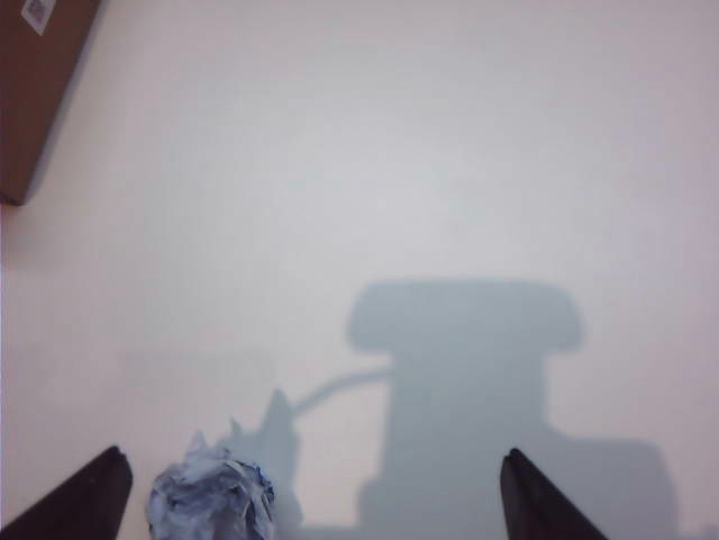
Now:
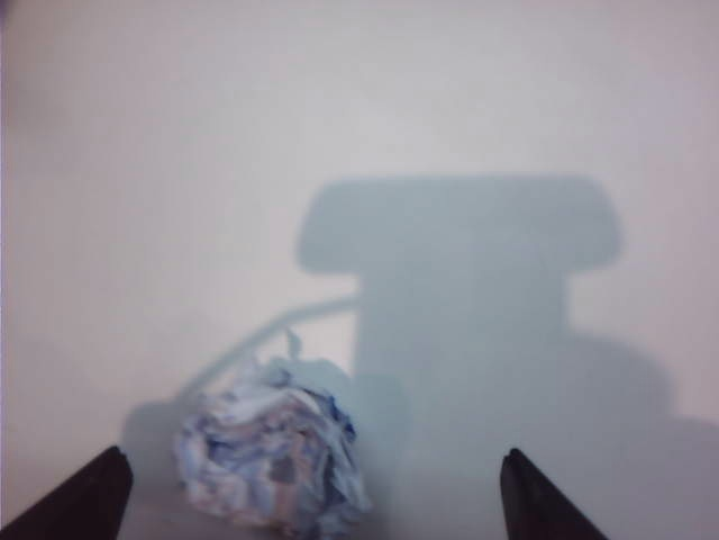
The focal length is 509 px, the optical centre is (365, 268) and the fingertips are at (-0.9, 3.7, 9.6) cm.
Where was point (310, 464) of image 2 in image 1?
[239, 514]
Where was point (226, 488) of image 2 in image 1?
[179, 531]
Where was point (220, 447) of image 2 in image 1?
[177, 503]
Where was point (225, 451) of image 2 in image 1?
[180, 506]
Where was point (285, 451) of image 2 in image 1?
[222, 505]
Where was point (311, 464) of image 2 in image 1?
[239, 514]
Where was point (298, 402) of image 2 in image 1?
[232, 470]
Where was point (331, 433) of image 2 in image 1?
[255, 493]
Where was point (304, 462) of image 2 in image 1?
[234, 513]
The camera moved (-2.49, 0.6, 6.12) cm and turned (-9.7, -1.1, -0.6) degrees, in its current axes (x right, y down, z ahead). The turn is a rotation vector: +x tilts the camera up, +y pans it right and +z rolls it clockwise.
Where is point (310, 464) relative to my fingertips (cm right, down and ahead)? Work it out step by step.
Match in image 1: (239, 514)
Lens distortion: small
Corrected for the turn = (239, 514) rotated by (9.7, 1.1, 0.6) degrees = (255, 413)
Disparity in x = 255 - 310 = -55 px
Pixels from centre = 255 - 365 = -110 px
Depth = (focal length × move right - pixels from centre × move ahead) / disparity = (509 × (-2.49) - (-110) × 6.12) / (-55) = (-1267.41 - (-673.2)) / (-55) = -594.21 / (-55) = 10.8 cm
Right of the camera = (x - centre x) × depth / focal length = (310 - 365) × 10.8 / 509 = -1.2 cm
Down from the camera = (y - centre y) × depth / focal length = (464 - 268) × 10.8 / 509 = 4.2 cm
Offset = (right, down, depth) - fingertips = (-1.2, 4.2, 10.8) - (-0.9, 3.7, 9.6) = (-0.3, 0.5, 1.2) cm
If I closed now, would that point be between the fingertips? maybe
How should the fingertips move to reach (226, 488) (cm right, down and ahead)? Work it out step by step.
Match in image 1: (179, 531)
Lens distortion: small
Corrected for the turn = (179, 531) rotated by (9.7, 1.1, 0.6) degrees = (200, 427)
Disparity in y = 427 - 488 = -61 px
Pixels from centre = 427 - 268 = 159 px
Depth = (focal length × move down - pixels from centre × move ahead) / disparity = (509 × 0.6 - 159 × 6.12) / (-61) = (305.4 - 973.08) / (-61) = -667.68 / (-61) = 10.9 cm
Right of the camera = (x - centre x) × depth / focal length = (226 - 365) × 10.9 / 509 = -3.0 cm
Down from the camera = (y - centre y) × depth / focal length = (488 - 268) × 10.9 / 509 = 4.7 cm
Offset = (right, down, depth) - fingertips = (-3.0, 4.7, 10.9) - (-0.9, 3.7, 9.6) = (-2.1, 1.0, 1.3) cm
If I closed now, would that point be between the fingertips? maybe
